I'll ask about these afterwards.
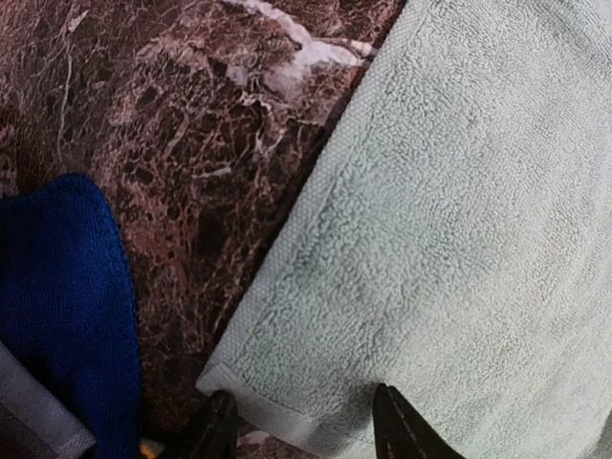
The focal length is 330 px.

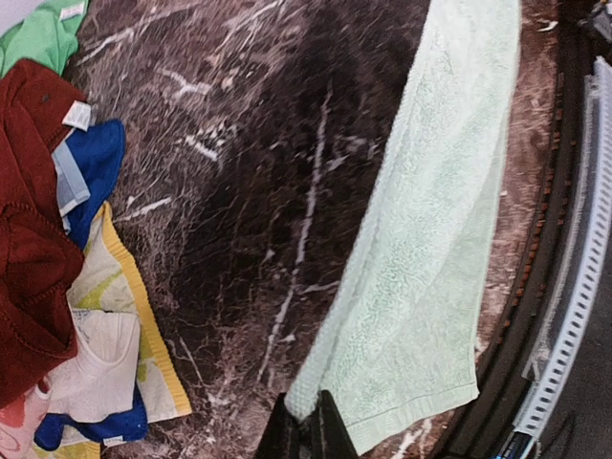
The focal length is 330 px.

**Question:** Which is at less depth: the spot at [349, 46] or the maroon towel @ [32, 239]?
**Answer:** the maroon towel @ [32, 239]

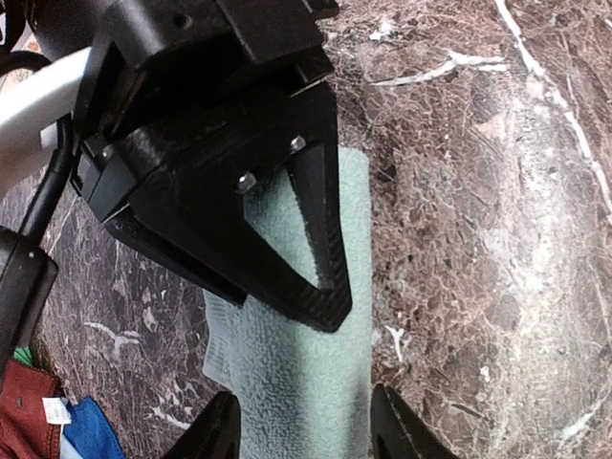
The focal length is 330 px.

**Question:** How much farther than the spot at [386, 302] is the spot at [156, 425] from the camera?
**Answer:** 4.4 centimetres

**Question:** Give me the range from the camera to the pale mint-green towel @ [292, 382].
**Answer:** 10.4 centimetres

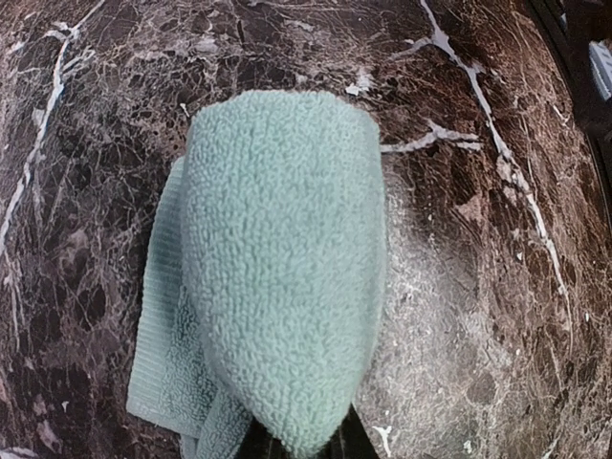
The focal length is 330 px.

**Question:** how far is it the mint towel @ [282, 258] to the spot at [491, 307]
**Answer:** 11.6 centimetres

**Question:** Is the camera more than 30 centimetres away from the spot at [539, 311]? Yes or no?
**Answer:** no

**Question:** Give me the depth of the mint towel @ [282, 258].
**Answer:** 6.5 centimetres

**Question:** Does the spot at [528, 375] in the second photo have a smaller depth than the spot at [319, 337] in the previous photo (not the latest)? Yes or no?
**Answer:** no

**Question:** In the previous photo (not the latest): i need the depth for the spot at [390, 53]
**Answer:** 14.9 centimetres

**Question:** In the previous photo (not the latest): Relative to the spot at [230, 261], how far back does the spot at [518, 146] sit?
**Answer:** 4.8 centimetres

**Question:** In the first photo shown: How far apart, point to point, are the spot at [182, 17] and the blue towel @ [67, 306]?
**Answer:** 9.3 centimetres

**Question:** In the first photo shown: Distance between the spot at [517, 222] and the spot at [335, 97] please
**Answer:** 7.4 centimetres

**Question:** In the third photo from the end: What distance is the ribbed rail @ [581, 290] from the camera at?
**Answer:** 26.0 centimetres

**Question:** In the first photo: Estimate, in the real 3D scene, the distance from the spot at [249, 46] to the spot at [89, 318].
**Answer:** 9.3 centimetres

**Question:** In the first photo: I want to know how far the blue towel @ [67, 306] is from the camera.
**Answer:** 7.9 centimetres

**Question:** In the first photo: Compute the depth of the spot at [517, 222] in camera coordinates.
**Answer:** 9.5 centimetres

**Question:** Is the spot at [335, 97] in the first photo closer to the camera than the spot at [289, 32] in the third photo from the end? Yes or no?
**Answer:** yes

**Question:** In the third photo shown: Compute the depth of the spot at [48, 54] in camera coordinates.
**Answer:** 6.5 centimetres

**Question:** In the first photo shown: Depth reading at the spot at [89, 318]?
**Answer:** 8.2 centimetres

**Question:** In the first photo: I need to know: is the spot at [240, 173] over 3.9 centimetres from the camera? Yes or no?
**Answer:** yes

